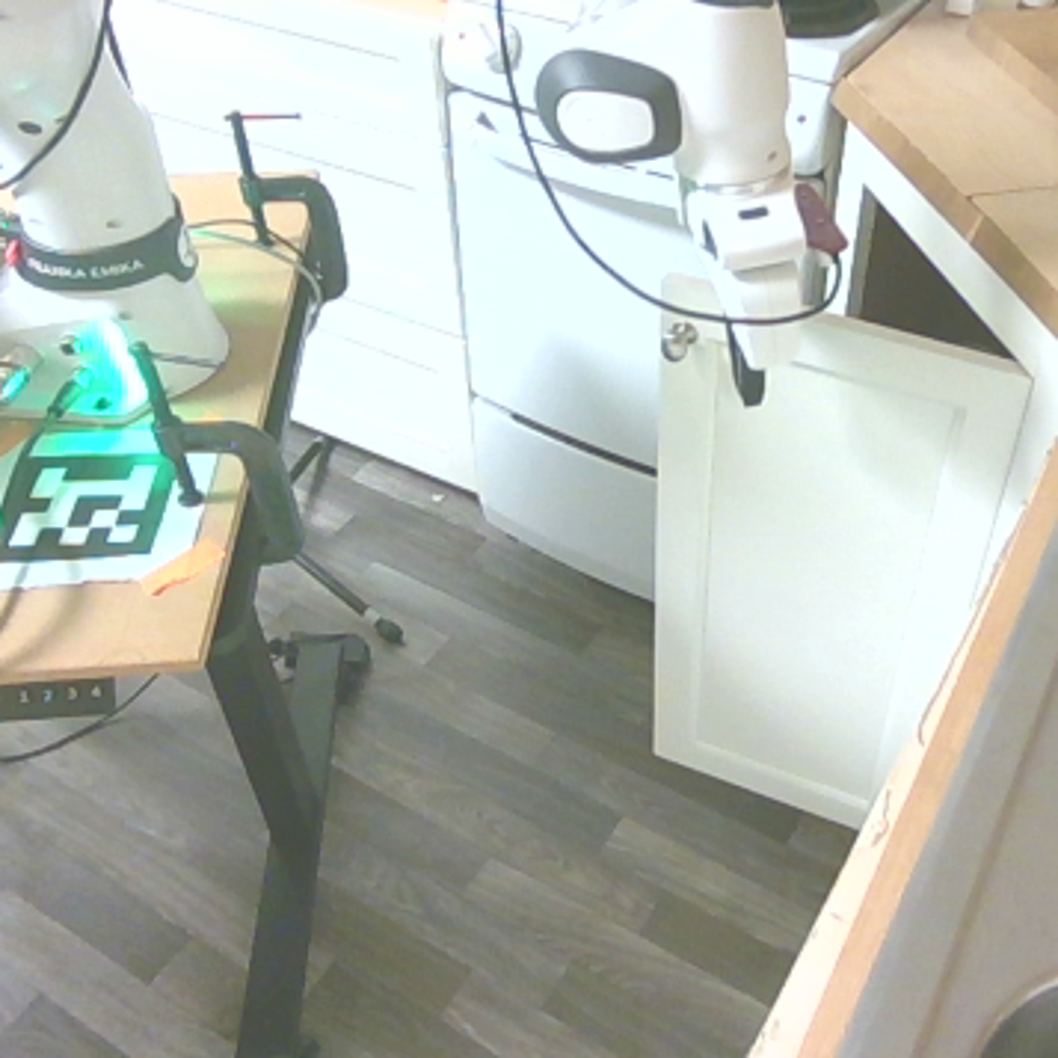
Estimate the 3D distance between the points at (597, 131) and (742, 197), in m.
0.11
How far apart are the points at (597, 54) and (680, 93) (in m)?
0.06
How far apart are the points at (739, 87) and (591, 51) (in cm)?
10.2
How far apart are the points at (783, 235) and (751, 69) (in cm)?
11.3
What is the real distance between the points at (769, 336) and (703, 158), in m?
0.13
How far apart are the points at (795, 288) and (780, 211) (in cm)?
5.5
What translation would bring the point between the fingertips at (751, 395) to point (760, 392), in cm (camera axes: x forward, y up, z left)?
-1.3, 0.2, -0.7
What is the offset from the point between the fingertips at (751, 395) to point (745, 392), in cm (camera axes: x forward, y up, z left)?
-1.7, 0.2, 0.6
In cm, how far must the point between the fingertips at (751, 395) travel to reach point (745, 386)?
2.4
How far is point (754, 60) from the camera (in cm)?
76.4
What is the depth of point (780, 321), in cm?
82.0
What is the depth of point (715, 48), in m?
0.76
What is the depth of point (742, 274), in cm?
80.9
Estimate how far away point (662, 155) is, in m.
0.80
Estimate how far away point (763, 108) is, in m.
0.79
